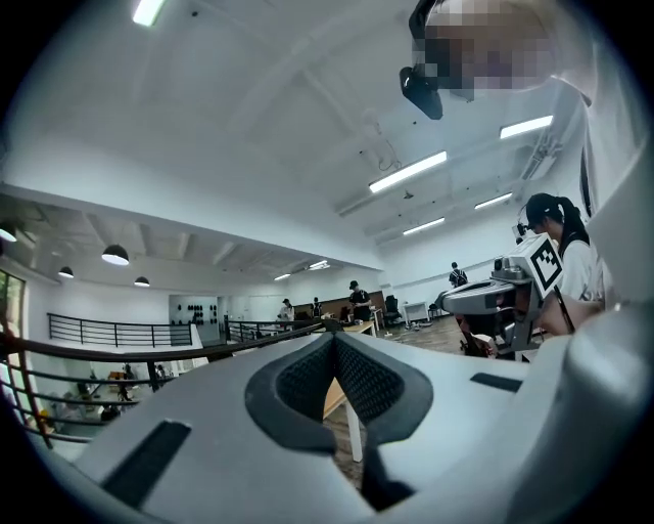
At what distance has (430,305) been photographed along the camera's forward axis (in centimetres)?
482.6

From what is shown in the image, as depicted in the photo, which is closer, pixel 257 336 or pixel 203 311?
pixel 257 336

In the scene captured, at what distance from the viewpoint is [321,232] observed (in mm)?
3120

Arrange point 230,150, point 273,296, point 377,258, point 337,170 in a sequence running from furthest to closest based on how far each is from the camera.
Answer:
point 273,296 > point 377,258 > point 337,170 > point 230,150

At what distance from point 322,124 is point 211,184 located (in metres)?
1.847

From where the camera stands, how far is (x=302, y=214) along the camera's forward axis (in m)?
2.808

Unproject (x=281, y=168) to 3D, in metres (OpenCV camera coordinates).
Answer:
(-0.911, -1.737, 2.651)

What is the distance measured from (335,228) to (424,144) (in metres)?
2.651

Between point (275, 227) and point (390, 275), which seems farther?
point (390, 275)

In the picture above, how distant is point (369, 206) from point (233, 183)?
336.7 centimetres

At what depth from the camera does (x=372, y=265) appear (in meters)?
4.972

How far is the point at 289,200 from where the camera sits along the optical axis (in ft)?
8.555

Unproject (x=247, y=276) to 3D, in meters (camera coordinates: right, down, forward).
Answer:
(-4.057, 0.908, 7.167)

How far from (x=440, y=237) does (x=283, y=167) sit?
5.591 metres

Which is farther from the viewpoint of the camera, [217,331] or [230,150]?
[217,331]

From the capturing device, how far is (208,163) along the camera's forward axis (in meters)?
1.506

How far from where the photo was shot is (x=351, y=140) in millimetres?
2291

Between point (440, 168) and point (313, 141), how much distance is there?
2959 millimetres

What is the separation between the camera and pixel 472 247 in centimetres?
429.7

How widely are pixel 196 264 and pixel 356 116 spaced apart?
755.1 centimetres

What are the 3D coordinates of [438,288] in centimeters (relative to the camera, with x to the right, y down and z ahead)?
(404.9, 108.5, 494.0)

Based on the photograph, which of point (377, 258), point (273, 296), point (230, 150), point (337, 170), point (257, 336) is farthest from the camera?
point (273, 296)

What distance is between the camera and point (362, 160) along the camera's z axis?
2717 mm
